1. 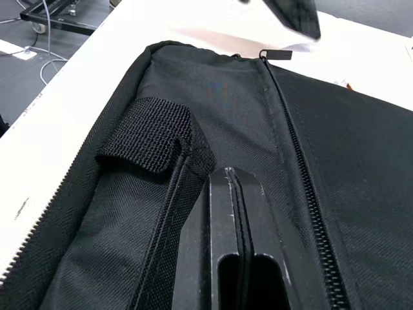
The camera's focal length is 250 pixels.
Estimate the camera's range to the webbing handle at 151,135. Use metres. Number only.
0.098
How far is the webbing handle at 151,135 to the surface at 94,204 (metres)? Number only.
0.033
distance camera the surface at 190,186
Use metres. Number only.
0.089
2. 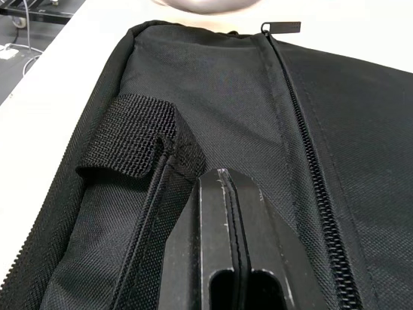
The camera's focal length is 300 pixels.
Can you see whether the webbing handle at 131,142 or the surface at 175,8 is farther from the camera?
surface at 175,8
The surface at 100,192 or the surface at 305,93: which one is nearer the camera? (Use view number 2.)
surface at 100,192
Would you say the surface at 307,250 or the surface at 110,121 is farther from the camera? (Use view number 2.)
surface at 110,121
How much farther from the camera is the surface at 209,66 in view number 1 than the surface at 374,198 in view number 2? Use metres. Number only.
0.059
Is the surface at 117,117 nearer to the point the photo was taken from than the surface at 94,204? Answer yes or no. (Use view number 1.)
no
